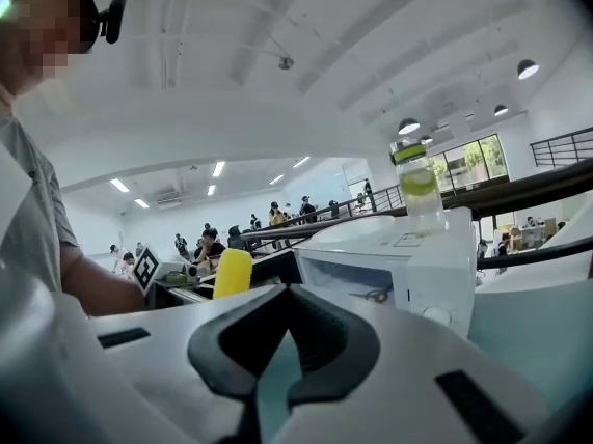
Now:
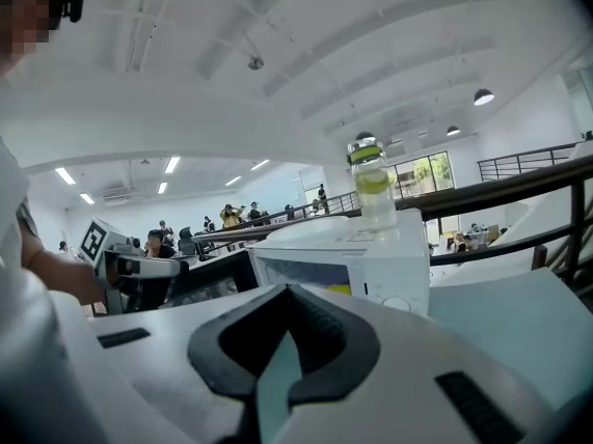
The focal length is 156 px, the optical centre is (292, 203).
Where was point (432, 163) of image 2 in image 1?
[483, 147]
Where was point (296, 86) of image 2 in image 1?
[329, 79]
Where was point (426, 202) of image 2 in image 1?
[476, 199]
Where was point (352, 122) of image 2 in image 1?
[393, 109]
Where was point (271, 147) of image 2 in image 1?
[311, 144]
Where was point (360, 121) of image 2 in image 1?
[402, 107]
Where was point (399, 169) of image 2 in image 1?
[448, 156]
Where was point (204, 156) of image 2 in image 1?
[247, 158]
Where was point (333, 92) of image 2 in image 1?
[369, 80]
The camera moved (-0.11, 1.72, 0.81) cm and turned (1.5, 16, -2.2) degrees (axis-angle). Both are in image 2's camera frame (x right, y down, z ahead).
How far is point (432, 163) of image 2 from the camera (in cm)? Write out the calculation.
Match in image 1: (483, 147)
Lens distortion: too large to triangulate
Depth ≈ 451.6 cm
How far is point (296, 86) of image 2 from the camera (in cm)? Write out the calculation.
Match in image 1: (329, 79)
Lens distortion: too large to triangulate
Depth ≈ 296.4 cm
